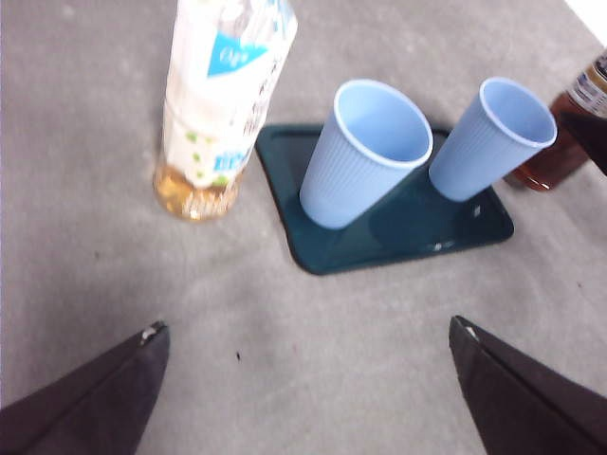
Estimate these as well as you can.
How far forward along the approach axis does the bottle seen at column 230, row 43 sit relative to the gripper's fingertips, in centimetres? 13.0
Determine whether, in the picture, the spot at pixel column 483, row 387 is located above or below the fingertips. below
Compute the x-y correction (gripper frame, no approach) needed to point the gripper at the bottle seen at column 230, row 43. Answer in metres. left by 0.041, up by 0.082
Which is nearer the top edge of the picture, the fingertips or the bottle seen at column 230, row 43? the bottle seen at column 230, row 43
